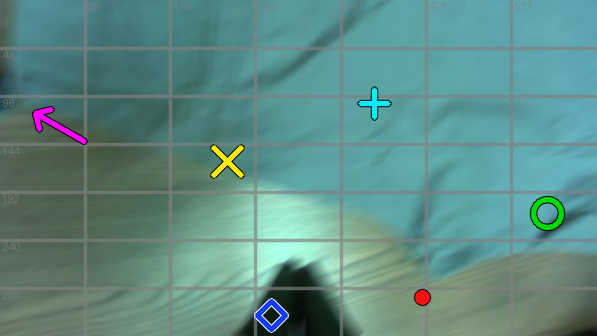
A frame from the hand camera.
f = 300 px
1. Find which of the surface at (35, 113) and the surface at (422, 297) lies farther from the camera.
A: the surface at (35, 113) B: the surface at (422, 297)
B
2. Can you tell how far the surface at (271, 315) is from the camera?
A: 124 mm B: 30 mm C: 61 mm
C
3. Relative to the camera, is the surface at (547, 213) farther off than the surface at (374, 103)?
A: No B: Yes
B
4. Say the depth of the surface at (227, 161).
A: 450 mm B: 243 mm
B
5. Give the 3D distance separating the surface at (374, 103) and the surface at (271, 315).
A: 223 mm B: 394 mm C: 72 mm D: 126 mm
A
